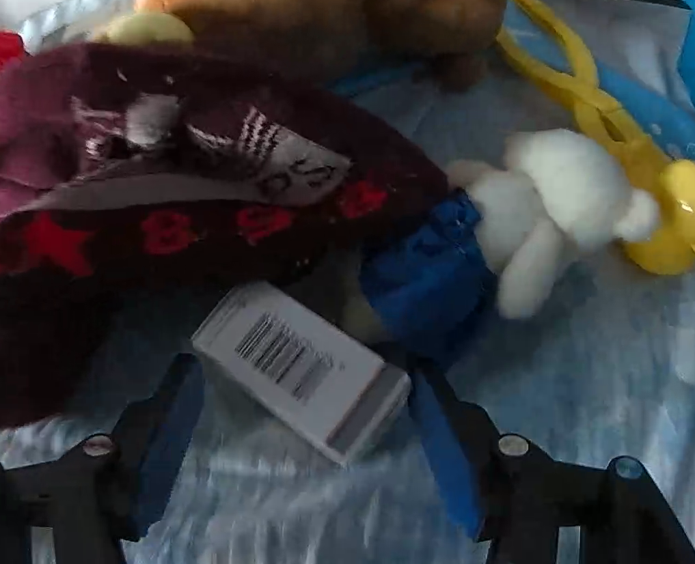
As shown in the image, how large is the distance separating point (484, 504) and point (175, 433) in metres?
0.072

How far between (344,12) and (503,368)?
0.141 m

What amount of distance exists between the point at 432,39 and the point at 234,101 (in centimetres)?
10.1

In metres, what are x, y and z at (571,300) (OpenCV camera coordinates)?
(0.087, 0.008, 0.147)

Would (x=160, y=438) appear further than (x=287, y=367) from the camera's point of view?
No

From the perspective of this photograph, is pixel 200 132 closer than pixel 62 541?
No

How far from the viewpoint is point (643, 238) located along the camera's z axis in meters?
0.109

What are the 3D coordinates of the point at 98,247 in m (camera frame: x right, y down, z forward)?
(-0.071, -0.009, 0.106)

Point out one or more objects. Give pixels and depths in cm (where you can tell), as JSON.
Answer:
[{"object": "white plush", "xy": [555, 203], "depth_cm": 12.2}, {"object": "yellow duck clamp", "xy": [672, 203]}, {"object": "maroon knit hat", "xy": [165, 203], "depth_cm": 11.3}, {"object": "barcode", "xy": [302, 375], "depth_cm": 11.5}]

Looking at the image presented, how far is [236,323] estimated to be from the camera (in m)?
0.123

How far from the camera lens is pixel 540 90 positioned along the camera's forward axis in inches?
7.27

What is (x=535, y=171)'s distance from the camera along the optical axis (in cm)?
12.5

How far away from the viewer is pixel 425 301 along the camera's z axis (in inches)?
4.58

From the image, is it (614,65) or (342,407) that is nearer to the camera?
(342,407)

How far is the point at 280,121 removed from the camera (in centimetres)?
11.1

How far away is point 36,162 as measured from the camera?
0.133 metres

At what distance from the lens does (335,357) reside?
115mm

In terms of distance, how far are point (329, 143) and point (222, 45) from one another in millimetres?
56
